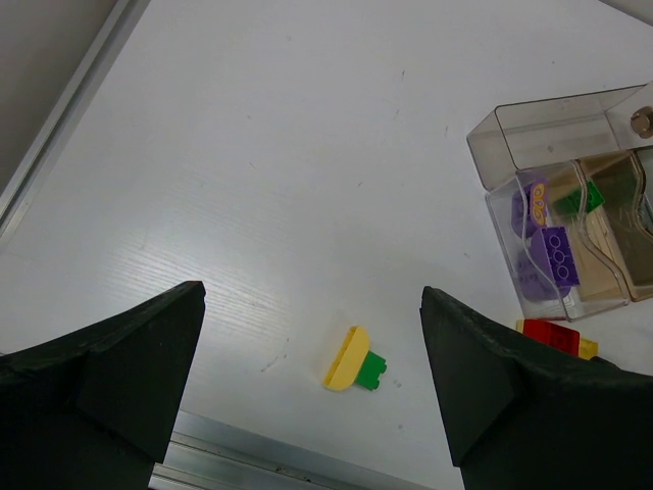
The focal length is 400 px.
### Poking the purple lego at (534, 206) so it drifts toward the green lego at (374, 366): left or right side, as the camera sees it?
right

### Which side of the purple lego at (534, 206), left or right as the camera sees it, would you poke so that it slides farther from the green lego at (374, 366)?
left

### If the robot collected items in top-down order as shown in the photo, which of the purple lego at (534, 206) or the curved yellow lego at (343, 372) would be collected later?
the curved yellow lego

